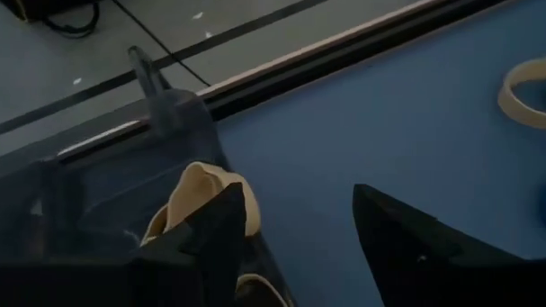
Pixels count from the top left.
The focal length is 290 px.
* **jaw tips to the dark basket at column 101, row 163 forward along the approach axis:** 132 mm.
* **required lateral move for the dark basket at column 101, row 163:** Left.
